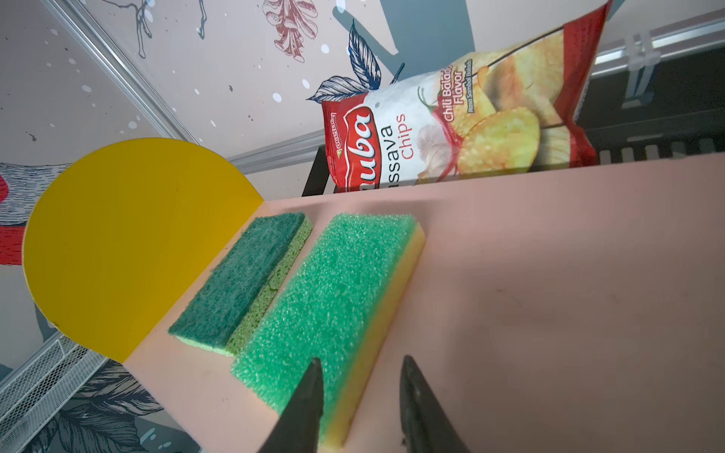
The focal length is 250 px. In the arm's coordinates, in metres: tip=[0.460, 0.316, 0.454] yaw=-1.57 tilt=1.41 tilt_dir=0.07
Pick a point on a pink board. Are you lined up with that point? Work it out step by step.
Pink board: pixel (557, 324)
Going straight down, the gripper lands at: (387, 404)
Gap right in the picture ≈ 0.078 m
Gap up in the picture ≈ 0.015 m
Picture right, in the arm's axes = (cos(yaw), sin(yaw)) = (cos(-1.57), sin(-1.57)) = (0.001, -1.000)
Picture up, in the arm's axes = (-sin(yaw), cos(yaw)) = (1.000, 0.001)
Move = gap right · picture right + gap up · picture up = 0.078 · (0.001, -1.000) + 0.015 · (1.000, 0.001) = (0.015, -0.078) m
Target = tip + move = (0.460, 0.316) + (0.015, -0.078) = (0.475, 0.238) m
Distance to move = √(0.015² + (-0.078)²) = 0.079 m
Lined up (within 0.02 m)? 0.079 ≥ 0.02, so no
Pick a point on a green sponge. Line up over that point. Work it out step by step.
Green sponge: pixel (328, 319)
Going straight down, the gripper lands at: (387, 404)
Gap right in the picture ≈ -0.023 m
Gap up in the picture ≈ 0.033 m
Picture right, in the arm's axes = (cos(yaw), sin(yaw)) = (cos(-1.57), sin(-1.57)) = (0.001, -1.000)
Picture up, in the arm's axes = (-sin(yaw), cos(yaw)) = (1.000, 0.001)
Move = gap right · picture right + gap up · picture up = -0.023 · (0.001, -1.000) + 0.033 · (1.000, 0.001) = (0.033, 0.023) m
Target = tip + move = (0.460, 0.316) + (0.033, 0.023) = (0.493, 0.339) m
Distance to move = √(0.033² + 0.023²) = 0.040 m
Lined up before the move (within 0.02 m)? 0.040 ≥ 0.02, so no
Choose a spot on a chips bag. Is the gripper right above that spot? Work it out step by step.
Chips bag: pixel (479, 118)
Going straight down, the gripper lands at: (387, 404)
Gap right in the picture ≈ 0.106 m
Gap up in the picture ≈ 0.169 m
Picture right, in the arm's axes = (cos(yaw), sin(yaw)) = (cos(-1.57), sin(-1.57)) = (0.001, -1.000)
Picture up, in the arm's axes = (-sin(yaw), cos(yaw)) = (1.000, 0.001)
Move = gap right · picture right + gap up · picture up = 0.106 · (0.001, -1.000) + 0.169 · (1.000, 0.001) = (0.169, -0.106) m
Target = tip + move = (0.460, 0.316) + (0.169, -0.106) = (0.629, 0.210) m
Distance to move = √(0.169² + (-0.106)²) = 0.199 m
Lined up (within 0.02 m)? 0.199 ≥ 0.02, so no
